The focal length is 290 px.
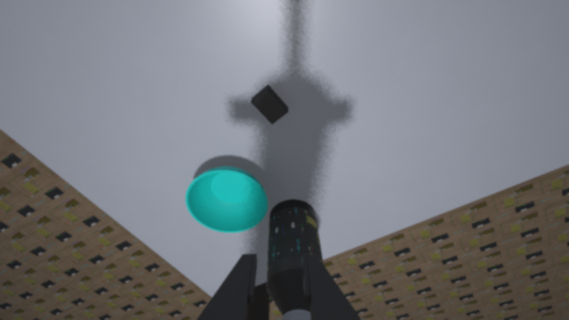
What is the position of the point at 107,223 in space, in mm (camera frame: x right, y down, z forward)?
(-764, 274, 1248)

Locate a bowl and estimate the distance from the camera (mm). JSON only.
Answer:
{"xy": [227, 200], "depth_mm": 360}

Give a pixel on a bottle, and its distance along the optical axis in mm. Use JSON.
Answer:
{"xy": [286, 255], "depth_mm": 293}

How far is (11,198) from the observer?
1.168 metres

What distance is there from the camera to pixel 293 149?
1.071ft

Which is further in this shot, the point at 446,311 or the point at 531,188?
the point at 446,311

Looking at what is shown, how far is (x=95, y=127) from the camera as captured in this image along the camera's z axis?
0.308 m

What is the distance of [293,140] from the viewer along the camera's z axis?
1.049ft

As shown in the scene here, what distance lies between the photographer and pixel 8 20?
25.2 centimetres

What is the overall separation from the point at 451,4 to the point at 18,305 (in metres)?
2.247

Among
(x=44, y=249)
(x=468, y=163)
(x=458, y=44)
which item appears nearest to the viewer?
(x=458, y=44)

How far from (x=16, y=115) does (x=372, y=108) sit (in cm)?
36.9

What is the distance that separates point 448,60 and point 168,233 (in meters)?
0.388

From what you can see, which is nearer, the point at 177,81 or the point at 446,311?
the point at 177,81

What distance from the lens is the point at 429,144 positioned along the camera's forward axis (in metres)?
0.325

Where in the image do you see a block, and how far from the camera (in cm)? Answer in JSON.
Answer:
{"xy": [269, 104], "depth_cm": 28.3}

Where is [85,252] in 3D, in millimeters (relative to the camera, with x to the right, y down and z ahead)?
(-923, 432, 1346)

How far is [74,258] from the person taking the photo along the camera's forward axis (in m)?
1.364

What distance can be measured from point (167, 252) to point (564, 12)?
516 millimetres

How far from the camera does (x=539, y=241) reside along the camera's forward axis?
134.6cm
